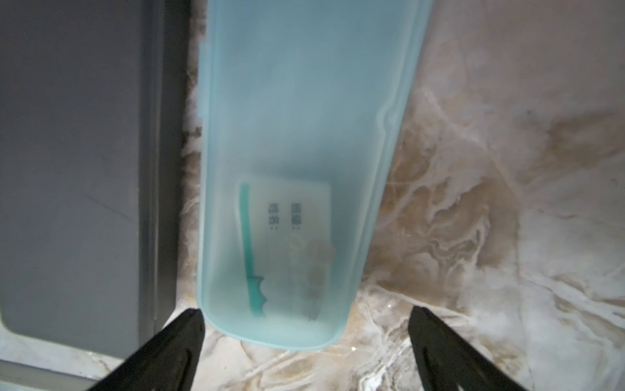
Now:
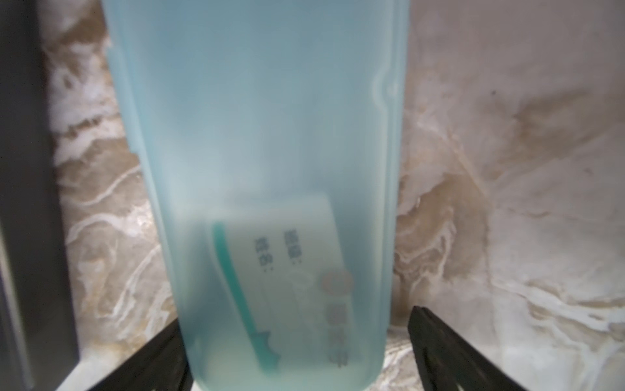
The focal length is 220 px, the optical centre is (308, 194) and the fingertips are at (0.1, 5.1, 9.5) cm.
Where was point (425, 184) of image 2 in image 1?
[465, 184]
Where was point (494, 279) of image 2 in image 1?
[522, 271]
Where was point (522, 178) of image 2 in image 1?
[552, 184]
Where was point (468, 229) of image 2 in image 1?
[501, 225]
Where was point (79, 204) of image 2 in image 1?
[194, 185]
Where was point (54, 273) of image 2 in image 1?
[173, 236]
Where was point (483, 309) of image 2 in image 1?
[511, 298]
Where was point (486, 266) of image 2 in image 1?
[516, 258]
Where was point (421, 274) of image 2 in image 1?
[457, 261]
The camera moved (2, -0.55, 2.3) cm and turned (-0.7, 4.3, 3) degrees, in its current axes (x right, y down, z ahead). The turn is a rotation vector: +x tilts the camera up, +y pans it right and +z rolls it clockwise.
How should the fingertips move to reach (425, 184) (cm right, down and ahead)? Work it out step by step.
Same point in image 1: (465, 184)
Lens distortion: small
Corrected for the turn = (465, 184) rotated by (0.7, -4.3, -3) degrees = (441, 174)
Disparity in x = 441 - 425 = 16 px
Pixels from centre = 441 - 308 = 133 px
Depth = (focal length * move right - pixels from centre * move ahead) / disparity = (220 * 2 - 133 * 2.3) / 16 = (440 - 305.9) / 16 = 134.1 / 16 = 8.4 cm
Right of the camera = (x - centre x) * depth / focal length = (425 - 308) * 8.4 / 220 = 4.5 cm
Down from the camera = (y - centre y) * depth / focal length = (184 - 194) * 8.4 / 220 = -0.4 cm
Offset = (right, down, depth) - fingertips = (4.5, -0.4, 8.4) - (0.1, 5.1, 9.5) = (4.4, -5.5, -1.1) cm
Would closing now pinch that exact spot? no
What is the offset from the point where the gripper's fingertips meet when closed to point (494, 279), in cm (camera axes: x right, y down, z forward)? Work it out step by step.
Same point in image 1: (522, 271)
Lens distortion: small
Corrected for the turn = (522, 271) rotated by (0.7, -4.3, -3) degrees = (495, 253)
Disparity in y = 253 - 279 = -26 px
Pixels from centre = 253 - 194 = 59 px
Depth = (focal length * move down - pixels from centre * move ahead) / disparity = (220 * (-0.55) - 59 * 2.3) / (-26) = (-121 - 135.7) / (-26) = -256.7 / (-26) = 9.9 cm
Right of the camera ≈ 8.4 cm
Down from the camera ≈ 3.6 cm
Offset = (right, down, depth) - fingertips = (8.4, 3.6, 9.9) - (0.1, 5.1, 9.5) = (8.3, -1.5, 0.4) cm
Would closing now pinch that exact spot? no
